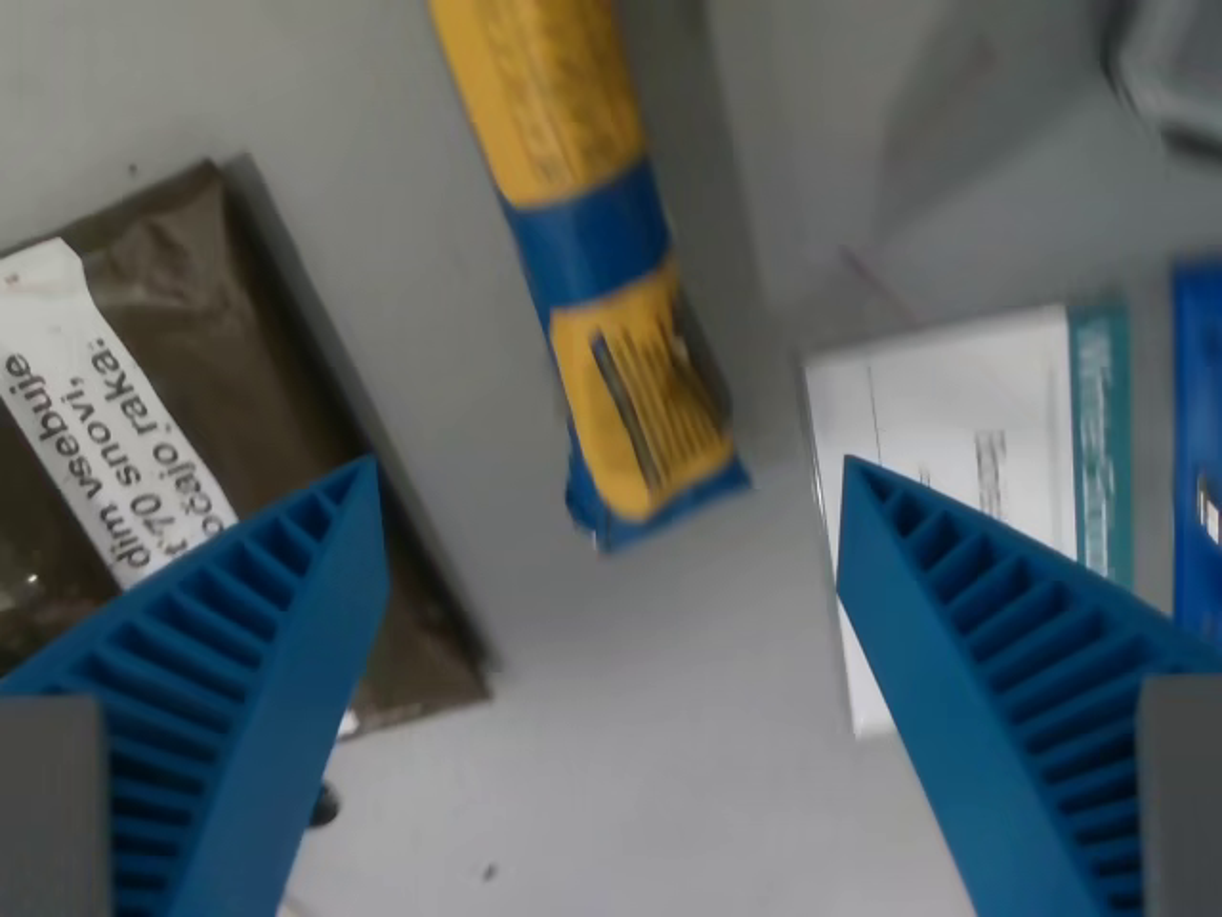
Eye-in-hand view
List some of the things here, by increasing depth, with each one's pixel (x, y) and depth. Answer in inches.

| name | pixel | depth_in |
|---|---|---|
| yellow and blue packet | [545, 86] | 8.3 |
| small black object | [327, 805] | 12.6 |

